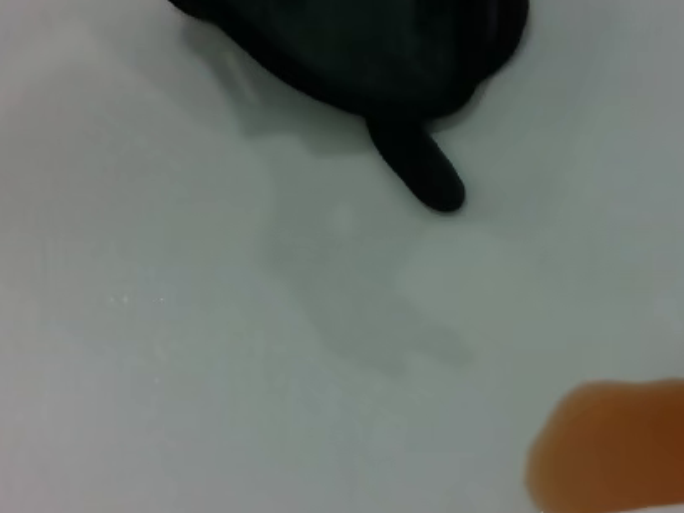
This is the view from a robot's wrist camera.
Q: Which is at less depth: point <364, 69> or point <528, 497>?
A: Point <528, 497>.
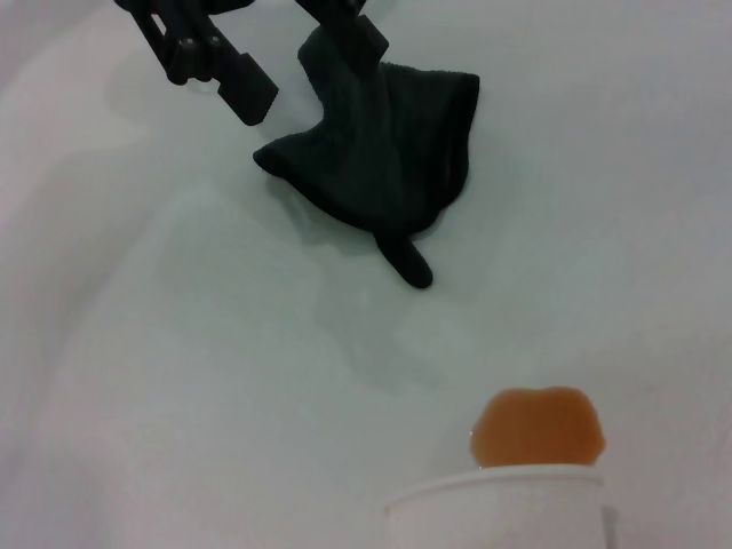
Q: Which is at less depth: point <618, 154> or point <260, 424>?
A: Point <260, 424>.
